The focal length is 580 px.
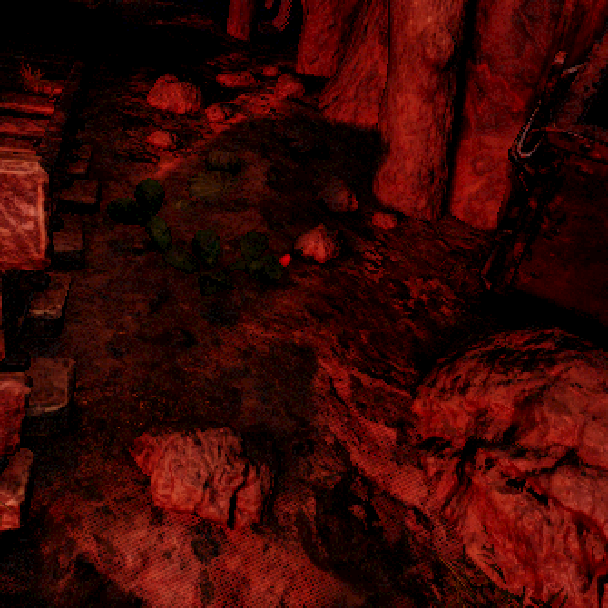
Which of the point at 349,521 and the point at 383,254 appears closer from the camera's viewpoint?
the point at 349,521

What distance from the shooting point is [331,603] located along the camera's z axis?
150cm

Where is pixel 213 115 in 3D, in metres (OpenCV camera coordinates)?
(-0.57, -1.18, 3.49)

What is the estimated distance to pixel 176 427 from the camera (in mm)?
1585

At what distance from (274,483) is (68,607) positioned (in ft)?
1.82

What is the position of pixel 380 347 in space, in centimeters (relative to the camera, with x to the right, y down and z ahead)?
(28, 15, 219)

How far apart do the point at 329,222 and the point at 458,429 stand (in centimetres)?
126

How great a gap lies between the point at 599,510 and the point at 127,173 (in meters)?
2.37

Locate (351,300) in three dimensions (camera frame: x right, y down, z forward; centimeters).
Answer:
(18, -2, 233)

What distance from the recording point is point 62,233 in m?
2.18

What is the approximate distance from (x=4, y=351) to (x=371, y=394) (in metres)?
1.23

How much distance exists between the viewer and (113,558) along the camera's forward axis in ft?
4.80

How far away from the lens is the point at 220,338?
80.9 inches

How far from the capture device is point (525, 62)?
9.48 ft

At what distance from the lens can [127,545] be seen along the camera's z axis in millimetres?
1486

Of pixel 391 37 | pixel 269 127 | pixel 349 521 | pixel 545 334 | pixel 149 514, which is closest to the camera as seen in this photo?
pixel 149 514

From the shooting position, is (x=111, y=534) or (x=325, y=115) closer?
(x=111, y=534)

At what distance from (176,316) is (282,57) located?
4.40m

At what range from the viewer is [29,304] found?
5.85 feet

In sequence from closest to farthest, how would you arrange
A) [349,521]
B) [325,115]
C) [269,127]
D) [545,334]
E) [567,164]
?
[567,164] < [349,521] < [545,334] < [269,127] < [325,115]

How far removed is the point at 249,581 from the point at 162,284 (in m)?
1.15

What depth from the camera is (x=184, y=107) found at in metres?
3.63

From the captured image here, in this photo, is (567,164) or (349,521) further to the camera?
(349,521)
